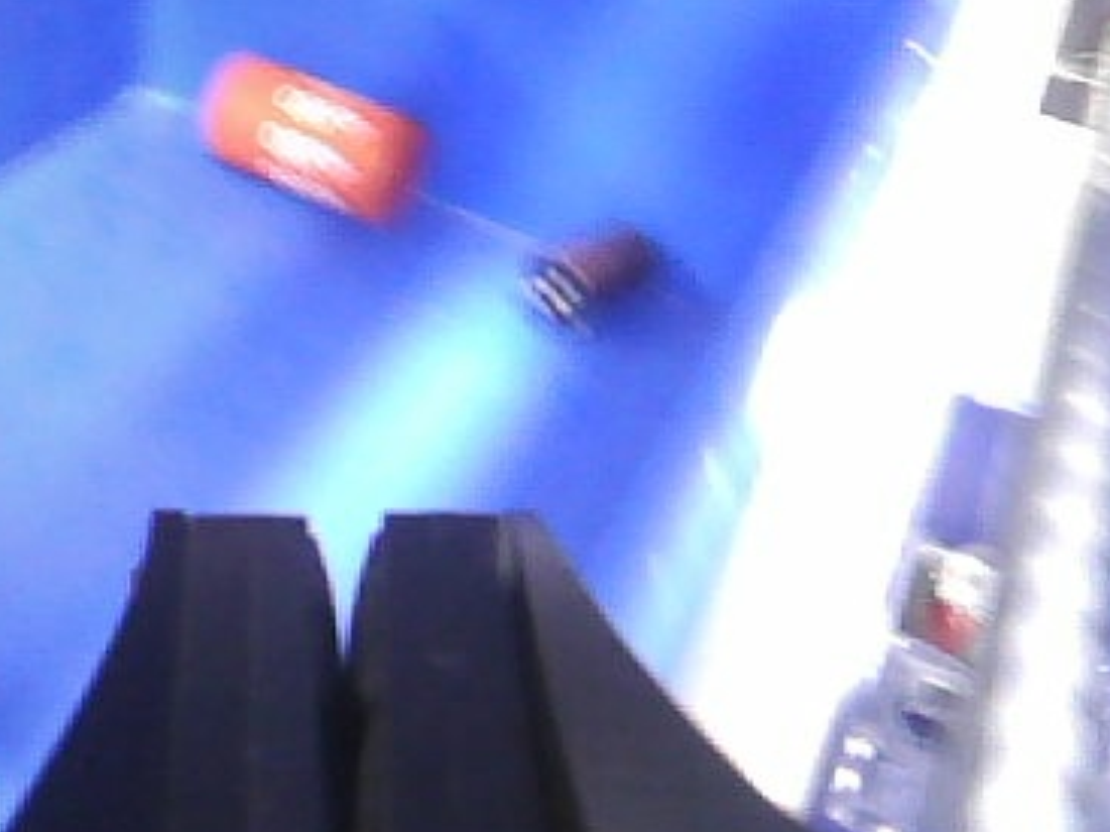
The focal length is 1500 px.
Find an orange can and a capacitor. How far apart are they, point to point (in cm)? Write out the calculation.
Orange can: pixel (279, 122), depth ≈ 60.0 cm
Capacitor: pixel (597, 267), depth ≈ 56.2 cm
Offset in the image plane ≈ 13.4 cm
Depth offset = 60.0 − 56.2 = 3.8 cm
Distance = √(offset in the image plane² + depth offset²) = √(13.4² + 3.8²) = 13.9 cm
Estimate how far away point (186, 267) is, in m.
0.568
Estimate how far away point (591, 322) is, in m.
0.559
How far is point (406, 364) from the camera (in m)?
0.537
